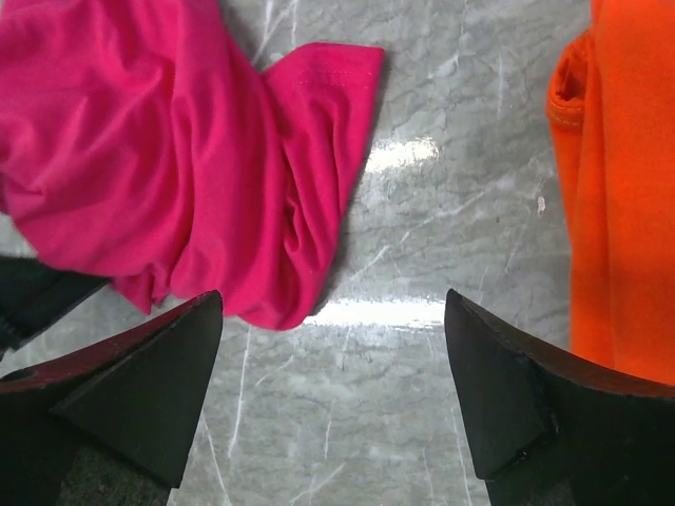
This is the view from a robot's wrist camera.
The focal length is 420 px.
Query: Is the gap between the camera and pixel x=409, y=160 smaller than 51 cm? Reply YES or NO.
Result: YES.
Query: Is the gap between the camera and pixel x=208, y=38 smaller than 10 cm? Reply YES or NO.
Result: NO.
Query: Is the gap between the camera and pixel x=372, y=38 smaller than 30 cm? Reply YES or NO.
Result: YES.
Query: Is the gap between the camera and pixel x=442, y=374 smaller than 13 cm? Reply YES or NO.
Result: NO.
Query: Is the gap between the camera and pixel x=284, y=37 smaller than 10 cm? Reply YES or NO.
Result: NO.
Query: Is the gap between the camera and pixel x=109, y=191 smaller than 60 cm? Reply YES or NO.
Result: YES.
